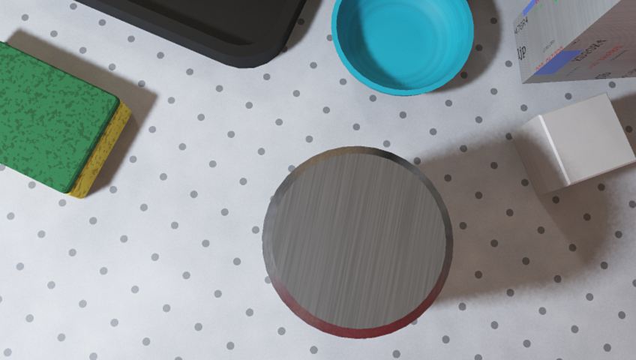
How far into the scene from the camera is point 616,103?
1.109 ft

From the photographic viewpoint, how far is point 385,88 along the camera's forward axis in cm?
30.8

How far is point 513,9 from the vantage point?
1.135 feet

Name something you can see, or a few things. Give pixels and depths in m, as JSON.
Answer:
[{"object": "bowl", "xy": [403, 42], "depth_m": 0.335}]

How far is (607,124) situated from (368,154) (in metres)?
0.157

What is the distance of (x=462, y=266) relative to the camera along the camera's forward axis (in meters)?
0.317

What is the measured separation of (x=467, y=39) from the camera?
316 millimetres

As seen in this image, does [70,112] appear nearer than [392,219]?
No

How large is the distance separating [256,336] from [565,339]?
17.5 centimetres

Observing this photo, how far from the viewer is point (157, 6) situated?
334 mm

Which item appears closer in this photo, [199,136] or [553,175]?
[553,175]

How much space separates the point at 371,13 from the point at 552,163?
0.138 metres

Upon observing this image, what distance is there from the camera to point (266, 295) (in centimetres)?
31.0

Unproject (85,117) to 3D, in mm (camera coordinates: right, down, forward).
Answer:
(-125, -34, 296)

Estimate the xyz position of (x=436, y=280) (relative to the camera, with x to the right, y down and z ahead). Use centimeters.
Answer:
(4.4, 3.8, 20.6)

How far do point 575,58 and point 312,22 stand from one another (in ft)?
0.500

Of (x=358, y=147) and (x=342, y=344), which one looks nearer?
(x=358, y=147)

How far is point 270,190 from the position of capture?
320 mm
